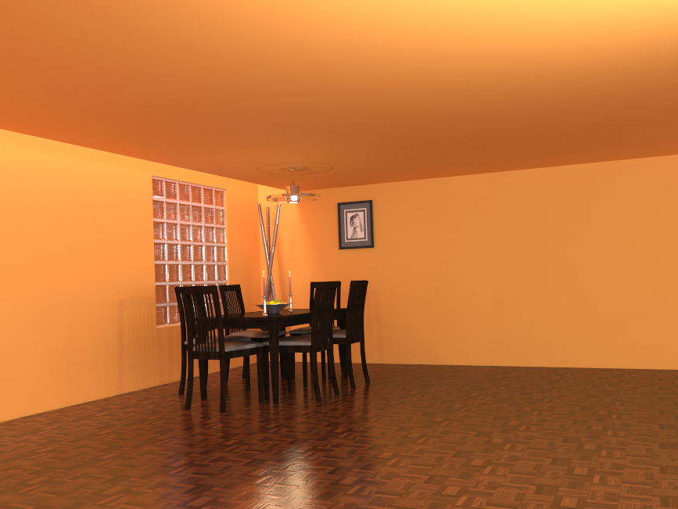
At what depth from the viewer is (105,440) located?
363cm

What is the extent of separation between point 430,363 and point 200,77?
405cm

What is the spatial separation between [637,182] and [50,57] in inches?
183

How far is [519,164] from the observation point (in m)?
5.80

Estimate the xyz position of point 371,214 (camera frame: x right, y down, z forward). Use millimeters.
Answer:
(305, -380, 6638)

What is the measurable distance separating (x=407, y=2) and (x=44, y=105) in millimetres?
2006

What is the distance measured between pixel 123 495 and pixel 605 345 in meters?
4.36

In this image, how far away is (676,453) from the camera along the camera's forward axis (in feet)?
9.90

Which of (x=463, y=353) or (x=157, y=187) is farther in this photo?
(x=463, y=353)

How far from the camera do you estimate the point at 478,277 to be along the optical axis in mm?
6225

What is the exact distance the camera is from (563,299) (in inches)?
233

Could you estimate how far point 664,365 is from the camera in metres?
5.59

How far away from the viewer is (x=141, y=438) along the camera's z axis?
3657 millimetres

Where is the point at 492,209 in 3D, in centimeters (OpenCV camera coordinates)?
(136, -39, 619)

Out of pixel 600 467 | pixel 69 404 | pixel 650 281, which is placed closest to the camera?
pixel 600 467

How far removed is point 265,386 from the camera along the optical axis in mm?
4742

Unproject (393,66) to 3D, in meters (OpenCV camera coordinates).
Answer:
(0.23, -0.81, 3.00)

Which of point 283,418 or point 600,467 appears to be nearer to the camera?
point 600,467

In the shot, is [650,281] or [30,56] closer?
[30,56]

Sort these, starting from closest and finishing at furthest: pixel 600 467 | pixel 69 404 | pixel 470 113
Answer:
1. pixel 600 467
2. pixel 470 113
3. pixel 69 404

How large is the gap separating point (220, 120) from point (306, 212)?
3.14 m

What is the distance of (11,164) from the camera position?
442 cm

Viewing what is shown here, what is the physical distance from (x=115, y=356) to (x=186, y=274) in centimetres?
111
